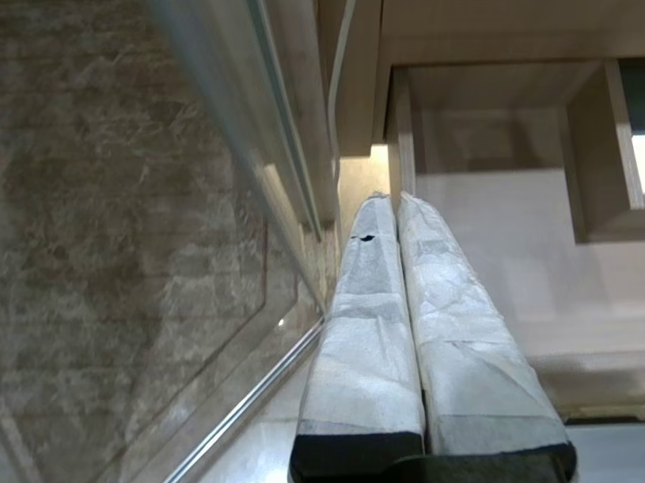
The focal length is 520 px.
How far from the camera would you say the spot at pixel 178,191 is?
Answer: 77.4 cm
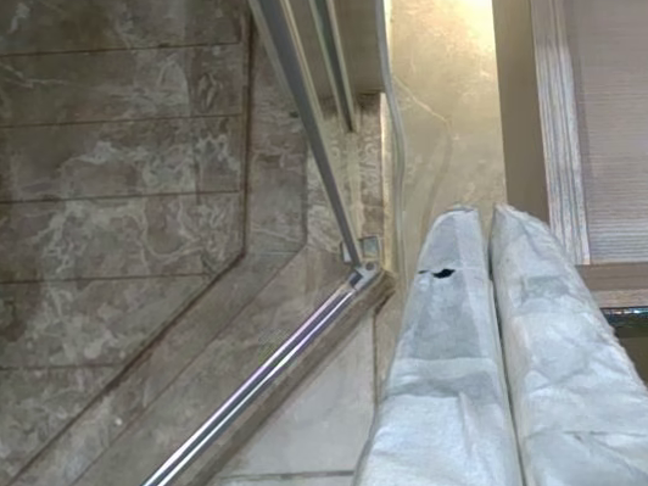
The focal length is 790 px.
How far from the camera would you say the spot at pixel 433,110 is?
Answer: 61.7 cm
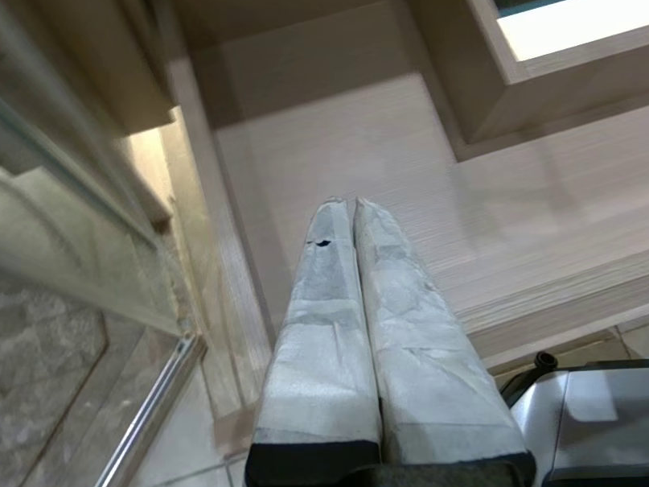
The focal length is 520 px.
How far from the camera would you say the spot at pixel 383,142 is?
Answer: 44.9 cm
